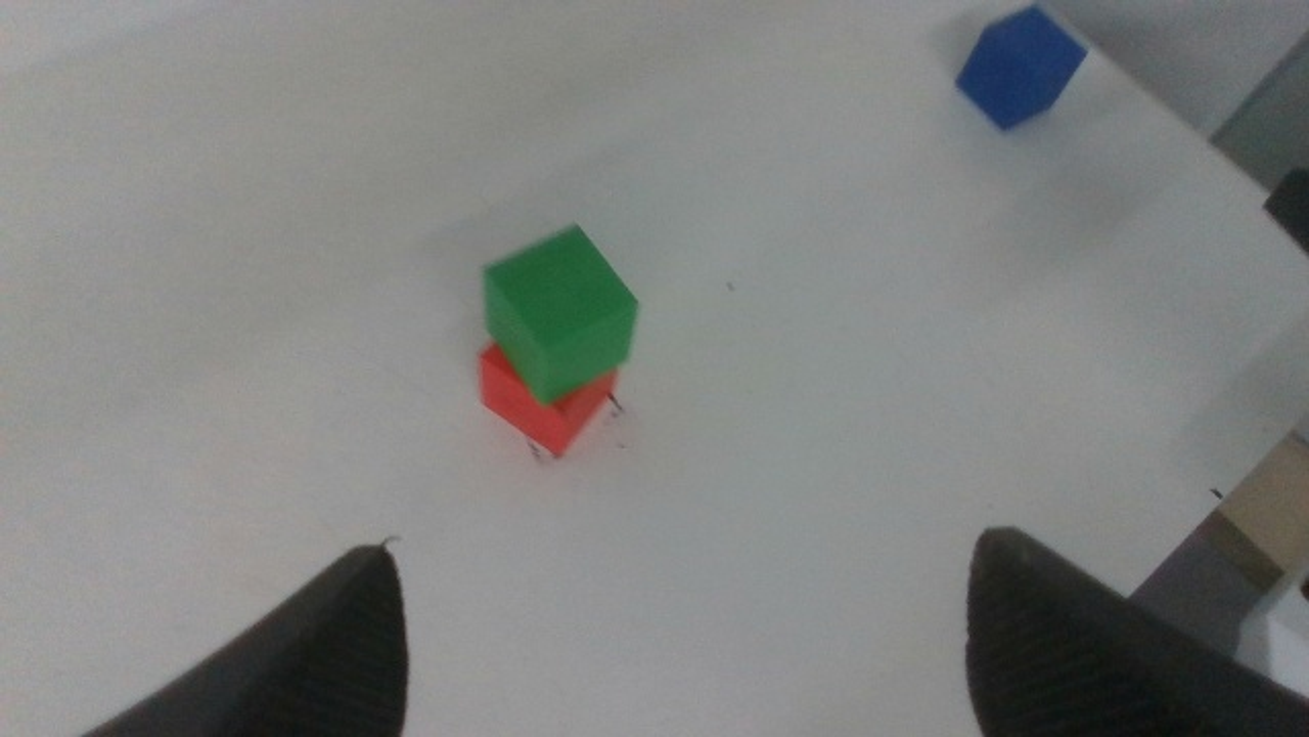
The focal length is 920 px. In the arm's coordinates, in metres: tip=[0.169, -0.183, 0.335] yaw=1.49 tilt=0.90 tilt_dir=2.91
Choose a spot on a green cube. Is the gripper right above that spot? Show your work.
Green cube: pixel (561, 308)
Spot straight below the gripper: below the image
Error right in the image: about -0.005 m
Error up in the image: about 0.193 m
Image right, in the arm's axes = (cos(yaw), sin(yaw)) = (cos(1.49), sin(1.49)) = (0.081, 0.997)
Image up, in the arm's axes = (-sin(yaw), cos(yaw)) = (-0.997, 0.081)
Move = error right * image right + error up * image up = -0.005 * (0.081, 0.997) + 0.193 * (-0.997, 0.081) = (-0.193, 0.011) m
Target = tip + move = (0.169, -0.183) + (-0.193, 0.011) = (-0.024, -0.172) m
Distance to move = sqrt((-0.193)^2 + 0.011^2) = 0.193 m
Lined up (within 0.02 m)? 0.193 >= 0.02, so no
